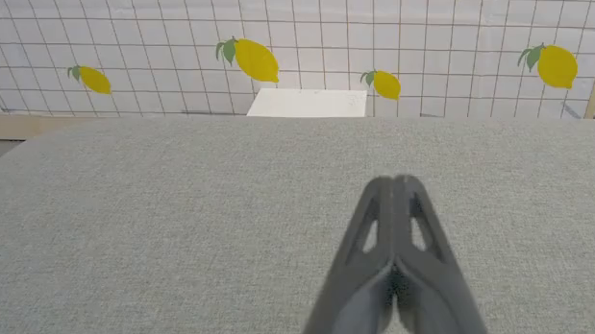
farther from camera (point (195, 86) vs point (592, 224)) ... point (195, 86)
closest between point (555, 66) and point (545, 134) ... point (545, 134)
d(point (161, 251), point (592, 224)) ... 10.9 inches
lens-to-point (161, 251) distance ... 12.3 inches
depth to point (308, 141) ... 15.9 inches
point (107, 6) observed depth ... 35.9 inches
